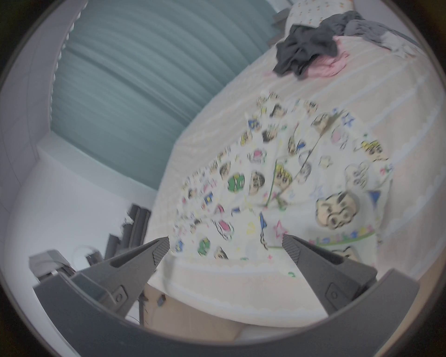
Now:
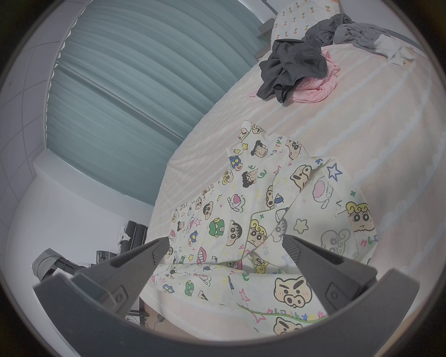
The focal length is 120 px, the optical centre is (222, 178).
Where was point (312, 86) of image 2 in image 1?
[325, 62]
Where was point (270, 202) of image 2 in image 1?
[292, 151]
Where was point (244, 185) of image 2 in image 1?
[264, 141]
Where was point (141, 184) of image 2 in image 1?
[146, 166]
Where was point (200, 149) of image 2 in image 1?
[212, 123]
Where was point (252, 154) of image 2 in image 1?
[271, 116]
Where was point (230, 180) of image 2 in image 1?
[249, 140]
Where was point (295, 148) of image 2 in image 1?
[313, 106]
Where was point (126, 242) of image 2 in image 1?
[129, 226]
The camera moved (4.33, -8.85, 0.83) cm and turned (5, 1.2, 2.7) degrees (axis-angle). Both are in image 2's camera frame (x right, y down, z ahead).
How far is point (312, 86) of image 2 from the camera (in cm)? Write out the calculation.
Same point in image 1: (325, 62)
Lens distortion: too large to triangulate
Depth ≈ 20.8 cm
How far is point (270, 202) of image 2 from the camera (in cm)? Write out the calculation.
Same point in image 1: (292, 151)
Lens distortion: too large to triangulate
Depth ≈ 21.6 cm
